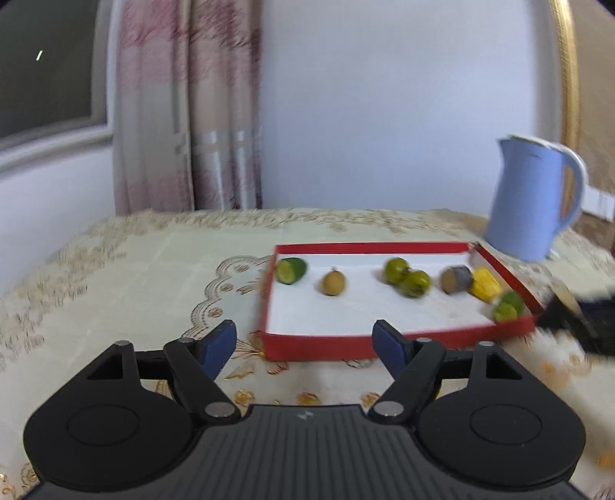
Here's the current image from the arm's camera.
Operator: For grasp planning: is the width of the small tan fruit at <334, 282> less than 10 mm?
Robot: no
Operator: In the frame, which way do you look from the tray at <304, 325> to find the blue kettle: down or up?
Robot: up
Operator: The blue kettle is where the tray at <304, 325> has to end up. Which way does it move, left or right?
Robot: right
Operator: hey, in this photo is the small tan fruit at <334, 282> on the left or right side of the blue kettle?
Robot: left
